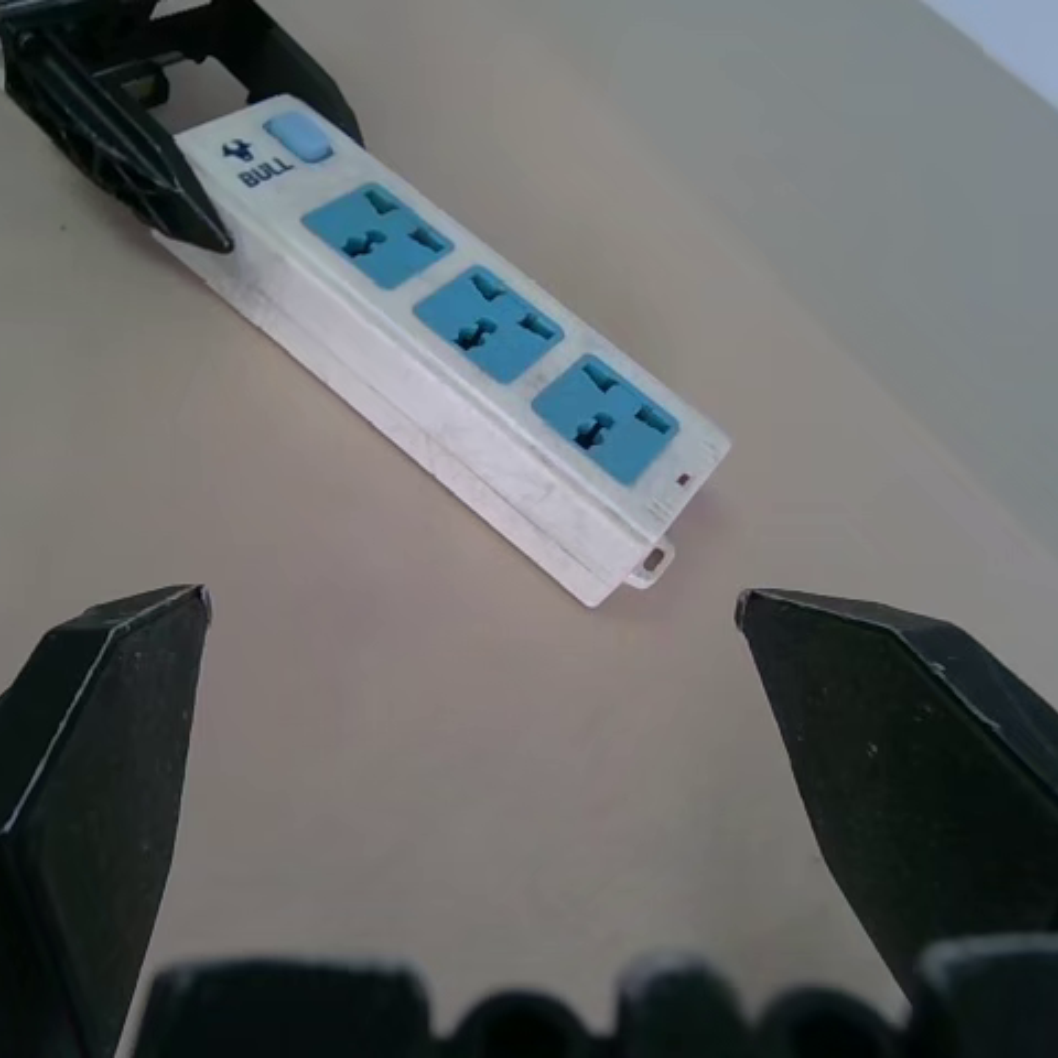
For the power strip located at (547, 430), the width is 6.1 cm.
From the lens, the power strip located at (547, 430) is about 22.4 cm away.
